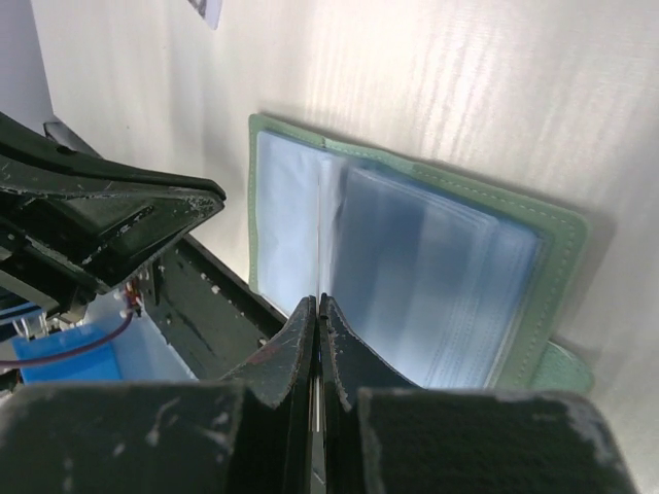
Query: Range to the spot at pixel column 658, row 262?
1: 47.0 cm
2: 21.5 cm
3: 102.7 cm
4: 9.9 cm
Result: 4: 9.9 cm
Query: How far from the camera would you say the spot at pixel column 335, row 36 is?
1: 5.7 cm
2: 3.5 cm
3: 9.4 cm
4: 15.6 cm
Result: 4: 15.6 cm
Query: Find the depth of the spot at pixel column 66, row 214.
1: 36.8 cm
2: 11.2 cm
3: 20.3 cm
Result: 3: 20.3 cm
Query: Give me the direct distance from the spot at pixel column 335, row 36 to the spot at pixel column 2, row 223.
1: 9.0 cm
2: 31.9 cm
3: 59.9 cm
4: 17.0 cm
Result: 4: 17.0 cm
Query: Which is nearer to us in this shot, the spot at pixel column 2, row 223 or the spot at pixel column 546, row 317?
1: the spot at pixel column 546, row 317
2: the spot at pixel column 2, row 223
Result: 1: the spot at pixel column 546, row 317
